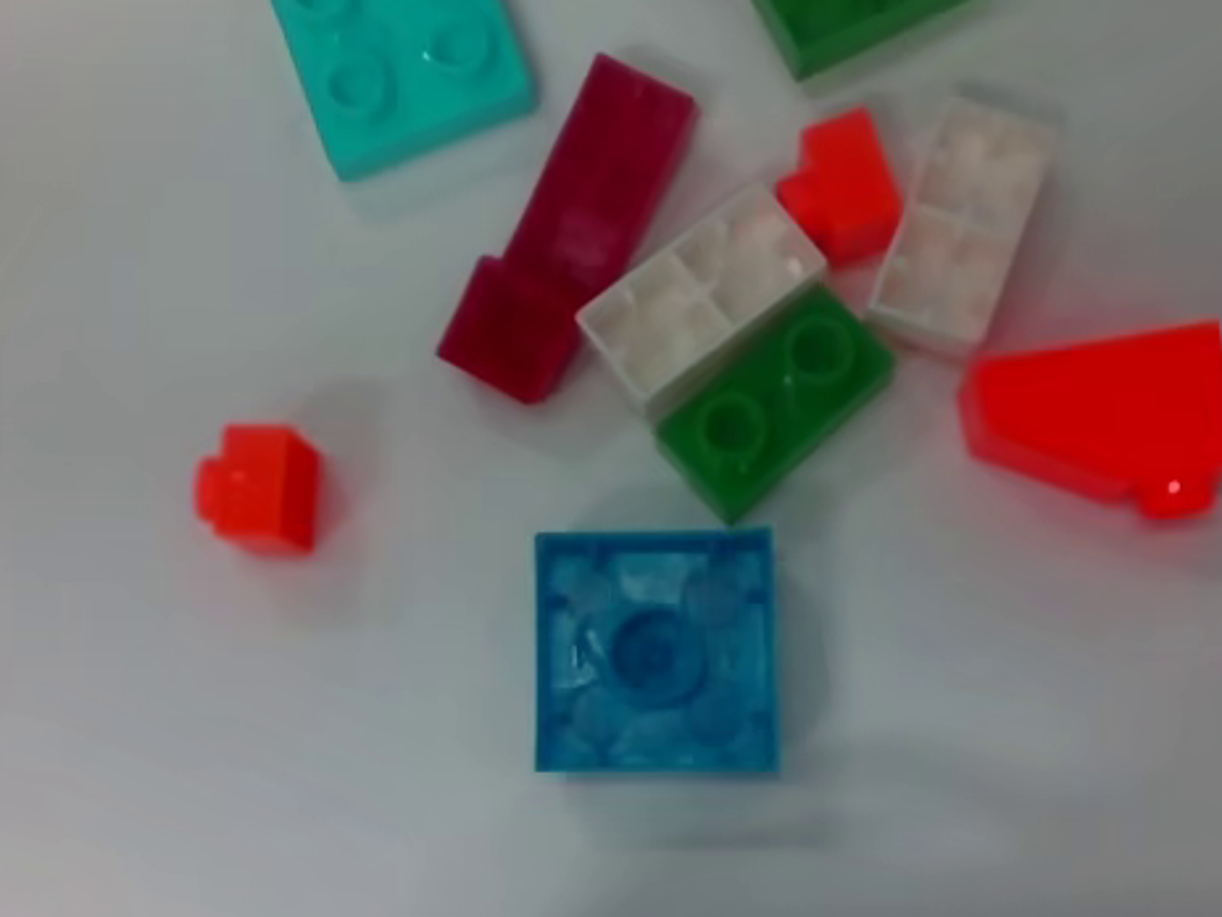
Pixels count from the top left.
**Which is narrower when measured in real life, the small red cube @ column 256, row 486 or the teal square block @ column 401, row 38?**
the small red cube

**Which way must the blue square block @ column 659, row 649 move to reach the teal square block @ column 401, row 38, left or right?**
left

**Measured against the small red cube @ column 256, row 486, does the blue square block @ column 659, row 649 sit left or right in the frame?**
right

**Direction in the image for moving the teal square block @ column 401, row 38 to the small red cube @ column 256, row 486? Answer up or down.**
down

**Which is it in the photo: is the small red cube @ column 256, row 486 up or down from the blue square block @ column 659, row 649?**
up

